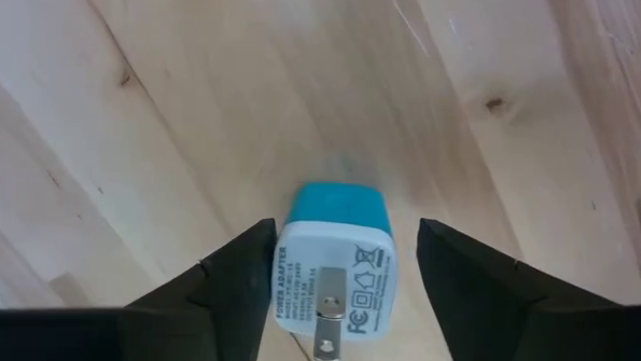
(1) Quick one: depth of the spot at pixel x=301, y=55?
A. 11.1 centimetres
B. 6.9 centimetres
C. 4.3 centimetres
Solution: A
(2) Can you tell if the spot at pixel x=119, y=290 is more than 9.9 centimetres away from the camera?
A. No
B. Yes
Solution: B
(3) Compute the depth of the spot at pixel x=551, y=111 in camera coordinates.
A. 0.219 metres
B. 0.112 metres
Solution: B
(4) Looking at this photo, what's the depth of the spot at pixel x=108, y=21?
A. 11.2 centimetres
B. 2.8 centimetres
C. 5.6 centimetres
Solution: A
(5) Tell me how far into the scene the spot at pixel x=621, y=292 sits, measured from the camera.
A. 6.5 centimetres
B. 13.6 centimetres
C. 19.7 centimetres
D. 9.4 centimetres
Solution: B
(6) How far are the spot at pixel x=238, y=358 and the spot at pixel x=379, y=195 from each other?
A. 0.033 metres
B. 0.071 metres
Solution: B
